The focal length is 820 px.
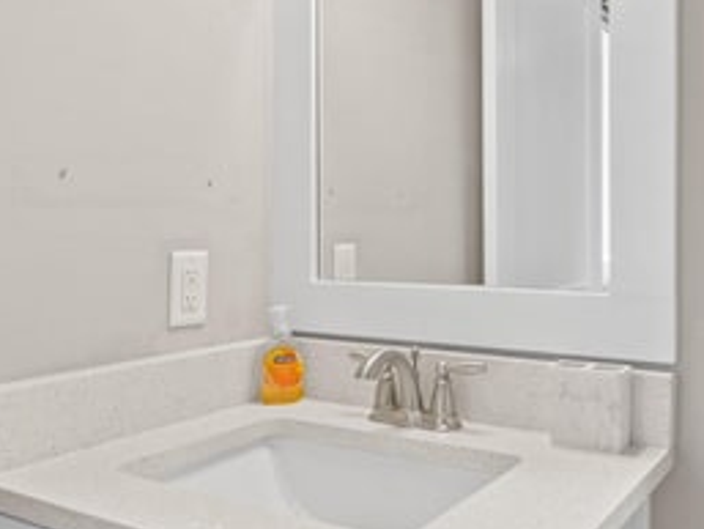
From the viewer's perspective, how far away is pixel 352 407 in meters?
1.42

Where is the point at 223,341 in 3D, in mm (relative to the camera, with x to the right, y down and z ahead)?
(-214, 130, 1431)

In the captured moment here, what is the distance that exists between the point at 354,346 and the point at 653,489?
0.55 metres

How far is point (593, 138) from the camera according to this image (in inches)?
46.0

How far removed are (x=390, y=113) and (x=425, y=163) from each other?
0.11m

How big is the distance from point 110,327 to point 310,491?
394 millimetres

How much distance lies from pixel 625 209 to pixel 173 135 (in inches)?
28.1

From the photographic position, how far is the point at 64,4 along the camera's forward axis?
3.87 ft

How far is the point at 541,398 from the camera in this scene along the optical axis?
1196mm

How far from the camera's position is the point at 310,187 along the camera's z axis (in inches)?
57.7

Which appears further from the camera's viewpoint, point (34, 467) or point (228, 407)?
point (228, 407)

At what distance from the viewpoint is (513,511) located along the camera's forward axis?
91 cm

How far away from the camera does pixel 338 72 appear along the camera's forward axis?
57.0 inches

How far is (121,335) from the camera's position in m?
1.27

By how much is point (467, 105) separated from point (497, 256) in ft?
0.82

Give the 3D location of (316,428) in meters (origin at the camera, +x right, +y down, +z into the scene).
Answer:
(-0.05, 0.26, 1.30)

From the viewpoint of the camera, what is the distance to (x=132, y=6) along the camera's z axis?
1.26m

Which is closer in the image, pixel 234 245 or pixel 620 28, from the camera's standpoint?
pixel 620 28

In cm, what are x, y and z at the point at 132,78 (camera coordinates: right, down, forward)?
(-33, -28, 127)

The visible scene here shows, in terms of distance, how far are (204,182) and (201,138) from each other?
7 cm

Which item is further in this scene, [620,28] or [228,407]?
[228,407]
